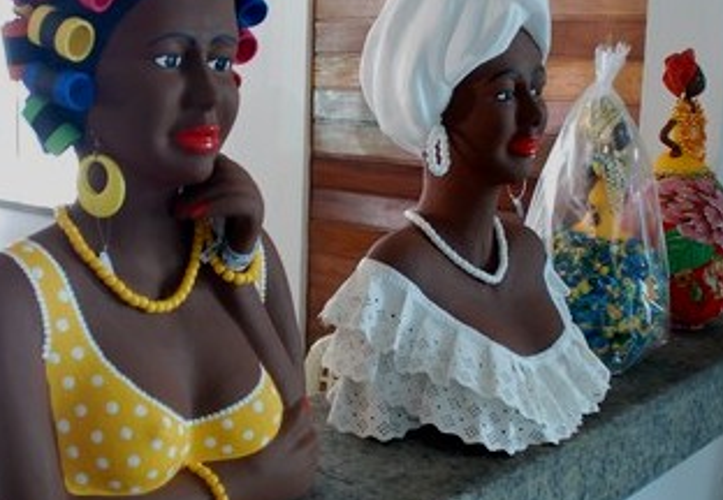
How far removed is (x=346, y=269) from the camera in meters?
2.52

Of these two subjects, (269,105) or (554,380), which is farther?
(269,105)

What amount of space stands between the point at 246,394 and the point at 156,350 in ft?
0.28

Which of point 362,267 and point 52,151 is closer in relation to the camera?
point 52,151

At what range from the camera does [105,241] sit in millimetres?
827

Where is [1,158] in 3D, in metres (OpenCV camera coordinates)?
(-1.20, -0.31, 3.74)

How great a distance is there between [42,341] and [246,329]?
0.64 feet

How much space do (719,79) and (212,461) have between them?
1166mm

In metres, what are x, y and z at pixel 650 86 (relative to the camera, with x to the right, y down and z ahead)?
(0.46, -0.26, 1.85)

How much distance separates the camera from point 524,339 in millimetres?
1144

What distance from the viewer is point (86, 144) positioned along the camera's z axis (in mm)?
825

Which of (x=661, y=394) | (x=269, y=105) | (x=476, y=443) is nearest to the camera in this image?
(x=476, y=443)

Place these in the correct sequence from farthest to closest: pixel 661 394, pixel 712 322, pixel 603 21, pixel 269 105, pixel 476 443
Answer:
pixel 269 105 > pixel 603 21 > pixel 712 322 > pixel 661 394 > pixel 476 443

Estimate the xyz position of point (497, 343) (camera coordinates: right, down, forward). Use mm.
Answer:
(128, 89, 1093)

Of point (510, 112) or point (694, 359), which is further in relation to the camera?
point (694, 359)

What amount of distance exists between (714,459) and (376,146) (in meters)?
1.06

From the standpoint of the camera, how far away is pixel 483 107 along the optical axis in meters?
1.10

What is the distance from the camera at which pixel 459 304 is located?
1108 mm

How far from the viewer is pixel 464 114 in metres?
1.11

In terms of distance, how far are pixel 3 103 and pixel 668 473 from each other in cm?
290

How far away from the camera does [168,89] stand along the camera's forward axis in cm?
81

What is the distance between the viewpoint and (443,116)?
113 cm

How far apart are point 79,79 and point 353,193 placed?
1725 mm
